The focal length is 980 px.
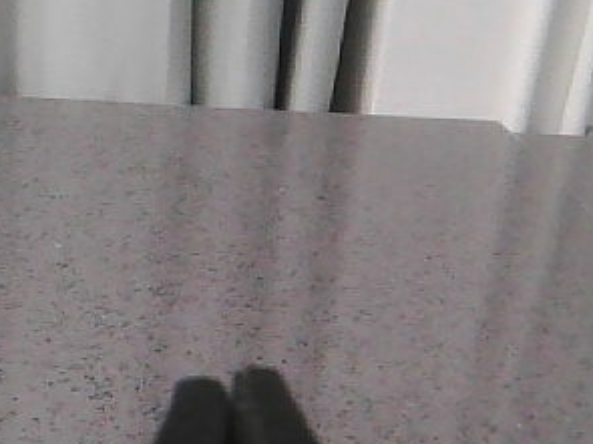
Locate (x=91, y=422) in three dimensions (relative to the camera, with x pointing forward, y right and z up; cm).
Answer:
(40.1, -8.3, -8.2)

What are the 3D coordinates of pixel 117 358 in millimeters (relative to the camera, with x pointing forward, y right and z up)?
(445, -81, -62)

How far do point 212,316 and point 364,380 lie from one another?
84 mm

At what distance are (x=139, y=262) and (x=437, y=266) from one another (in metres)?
0.171

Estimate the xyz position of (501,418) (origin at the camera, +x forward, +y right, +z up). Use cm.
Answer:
(44.3, 8.9, -8.6)

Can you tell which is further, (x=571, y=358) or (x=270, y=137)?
(x=270, y=137)

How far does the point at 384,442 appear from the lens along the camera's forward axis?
1.362ft

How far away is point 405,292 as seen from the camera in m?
0.539

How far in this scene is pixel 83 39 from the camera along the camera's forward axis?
0.745 metres

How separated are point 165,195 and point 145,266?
9.3 centimetres

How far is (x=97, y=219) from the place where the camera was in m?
0.569

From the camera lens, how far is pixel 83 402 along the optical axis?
41.2 centimetres

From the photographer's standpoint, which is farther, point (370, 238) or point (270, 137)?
point (270, 137)

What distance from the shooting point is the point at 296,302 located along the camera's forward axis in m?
0.512

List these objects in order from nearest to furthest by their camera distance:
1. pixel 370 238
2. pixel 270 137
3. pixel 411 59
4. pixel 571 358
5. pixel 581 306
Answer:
pixel 571 358 < pixel 581 306 < pixel 370 238 < pixel 270 137 < pixel 411 59

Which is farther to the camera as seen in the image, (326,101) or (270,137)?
(326,101)

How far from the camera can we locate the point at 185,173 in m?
0.647

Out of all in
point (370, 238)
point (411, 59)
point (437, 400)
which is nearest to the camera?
point (437, 400)

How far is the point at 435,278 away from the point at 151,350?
18.0 centimetres

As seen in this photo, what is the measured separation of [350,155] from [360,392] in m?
0.297

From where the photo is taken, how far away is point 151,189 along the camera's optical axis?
61.7 cm

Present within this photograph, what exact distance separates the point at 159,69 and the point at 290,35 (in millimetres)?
111

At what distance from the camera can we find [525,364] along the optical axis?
48.6 centimetres
